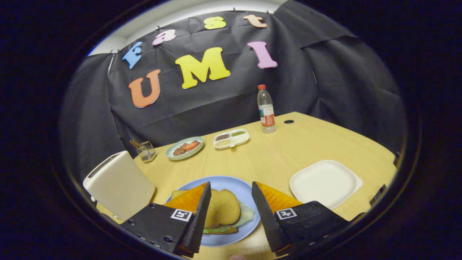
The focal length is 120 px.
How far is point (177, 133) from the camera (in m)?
0.820
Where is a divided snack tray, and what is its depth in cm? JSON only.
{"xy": [231, 138], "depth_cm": 53.7}
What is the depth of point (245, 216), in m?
0.145
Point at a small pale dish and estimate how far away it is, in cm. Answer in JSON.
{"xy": [184, 148], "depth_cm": 54.2}
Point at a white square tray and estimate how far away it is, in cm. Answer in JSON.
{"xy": [325, 182], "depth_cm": 16.8}
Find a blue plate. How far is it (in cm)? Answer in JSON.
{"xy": [231, 182], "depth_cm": 24.5}
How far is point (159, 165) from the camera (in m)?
0.439
